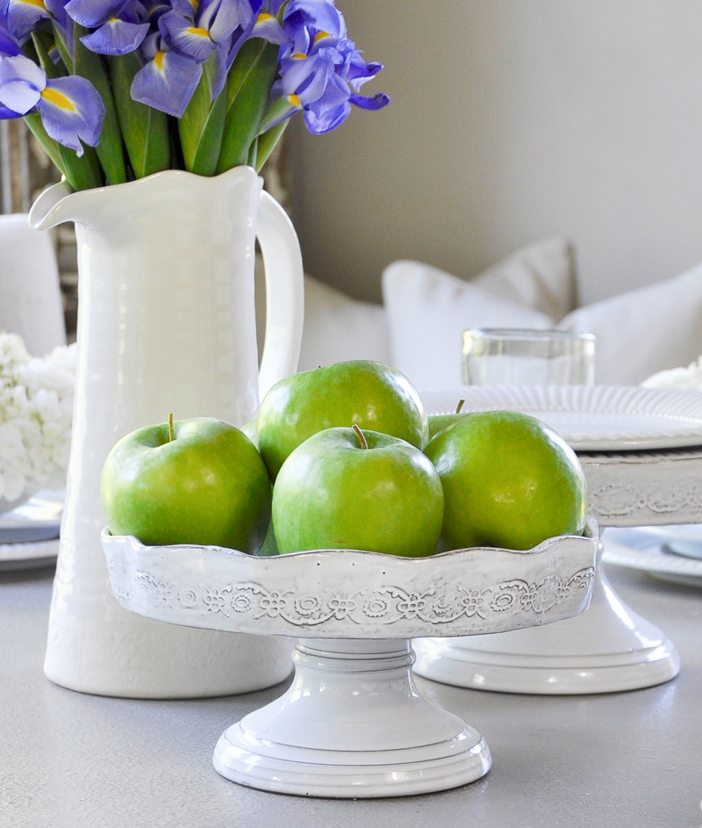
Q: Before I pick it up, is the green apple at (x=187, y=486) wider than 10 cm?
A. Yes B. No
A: B
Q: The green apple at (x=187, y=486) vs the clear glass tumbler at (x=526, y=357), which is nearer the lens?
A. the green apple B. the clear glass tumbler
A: A
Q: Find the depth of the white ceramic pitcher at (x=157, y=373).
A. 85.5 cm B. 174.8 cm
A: A
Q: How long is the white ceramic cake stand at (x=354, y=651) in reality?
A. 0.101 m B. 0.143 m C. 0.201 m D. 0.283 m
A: C
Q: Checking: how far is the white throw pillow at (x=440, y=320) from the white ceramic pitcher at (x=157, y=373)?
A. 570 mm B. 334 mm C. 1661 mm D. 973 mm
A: C
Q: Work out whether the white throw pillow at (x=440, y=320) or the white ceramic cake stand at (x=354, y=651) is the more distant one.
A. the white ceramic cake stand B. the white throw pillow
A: B
